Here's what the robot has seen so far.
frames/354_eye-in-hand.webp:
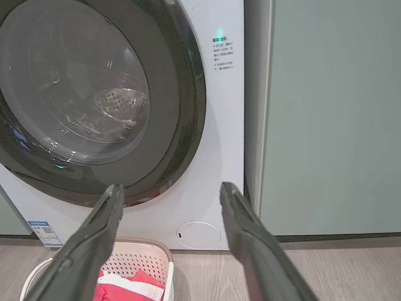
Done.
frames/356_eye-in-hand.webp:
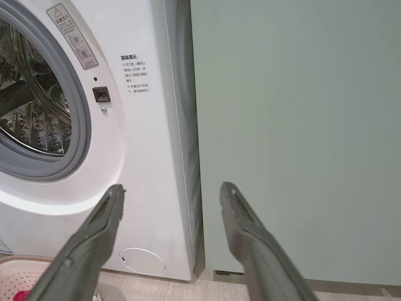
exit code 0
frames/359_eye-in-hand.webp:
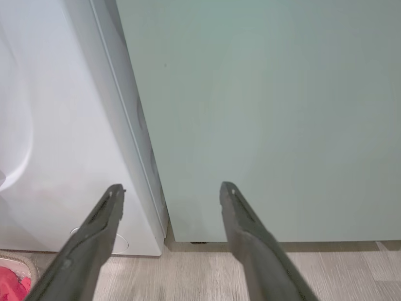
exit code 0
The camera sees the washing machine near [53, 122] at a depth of 246 mm.
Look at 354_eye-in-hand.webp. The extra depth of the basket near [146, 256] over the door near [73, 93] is 110 mm.
